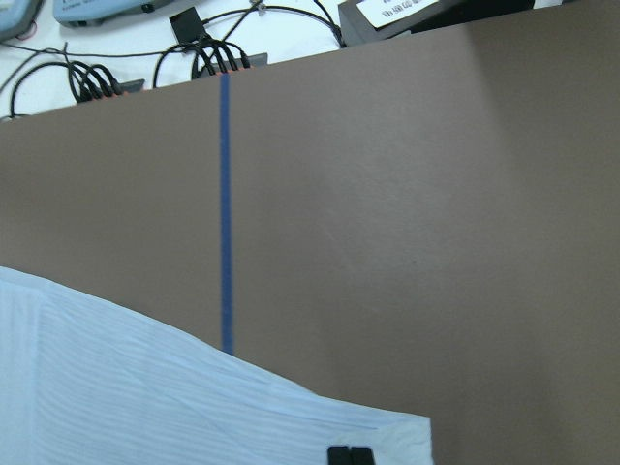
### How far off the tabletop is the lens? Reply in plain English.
It's 346 millimetres up.

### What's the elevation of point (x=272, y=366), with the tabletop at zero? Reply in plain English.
Its height is 0 millimetres.

